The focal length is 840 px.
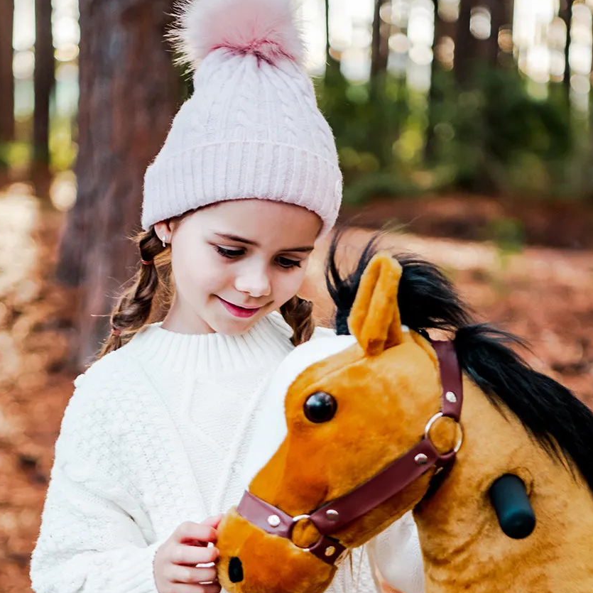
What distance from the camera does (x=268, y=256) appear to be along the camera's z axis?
1589mm

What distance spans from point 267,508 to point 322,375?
0.19 m

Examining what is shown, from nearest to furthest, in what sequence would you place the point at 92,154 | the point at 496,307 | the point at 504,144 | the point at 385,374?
the point at 385,374, the point at 92,154, the point at 496,307, the point at 504,144

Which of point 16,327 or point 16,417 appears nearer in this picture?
point 16,417

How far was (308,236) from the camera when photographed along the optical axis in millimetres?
1666

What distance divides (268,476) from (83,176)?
18.3ft

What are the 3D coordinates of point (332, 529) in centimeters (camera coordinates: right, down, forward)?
(5, 31, 111)

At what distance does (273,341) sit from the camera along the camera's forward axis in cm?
188

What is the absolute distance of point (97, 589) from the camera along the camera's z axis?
1556 mm

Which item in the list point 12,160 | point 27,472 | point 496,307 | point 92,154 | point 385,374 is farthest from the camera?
point 12,160

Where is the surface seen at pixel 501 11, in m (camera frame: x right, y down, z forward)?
(4.20, -5.84, 17.12)

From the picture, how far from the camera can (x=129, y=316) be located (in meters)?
1.95

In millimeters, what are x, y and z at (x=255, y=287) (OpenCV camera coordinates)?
(-77, -16, 1575)

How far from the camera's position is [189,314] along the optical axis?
1830 millimetres

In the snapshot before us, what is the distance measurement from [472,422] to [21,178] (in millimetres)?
15735

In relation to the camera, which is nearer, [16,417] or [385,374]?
[385,374]

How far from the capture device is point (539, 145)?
556 inches

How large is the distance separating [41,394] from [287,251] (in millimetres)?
4179

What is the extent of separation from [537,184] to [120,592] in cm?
1315

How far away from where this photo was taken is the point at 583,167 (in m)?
14.0

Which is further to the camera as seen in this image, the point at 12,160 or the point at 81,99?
the point at 12,160

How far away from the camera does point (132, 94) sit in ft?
16.8

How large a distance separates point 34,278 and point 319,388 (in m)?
6.65
